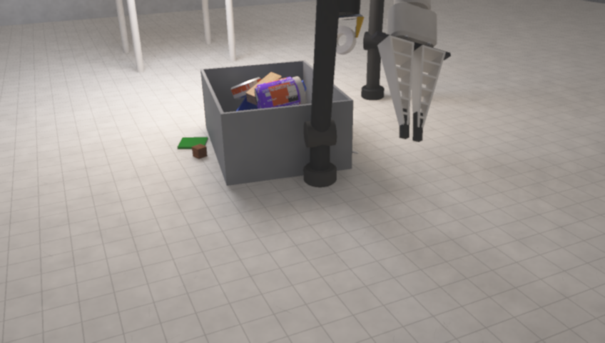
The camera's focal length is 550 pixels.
In terms of distance to the camera, which is greater: the tile at (x=191, y=142) or the spot at pixel (x=268, y=126)? The tile at (x=191, y=142).
Estimate how far from the lens the can at (x=243, y=88) is. Roughly is fine. About 1.4 metres.
Who is nearer to the camera, the spot at pixel (x=230, y=241) or the spot at pixel (x=329, y=155)? The spot at pixel (x=230, y=241).
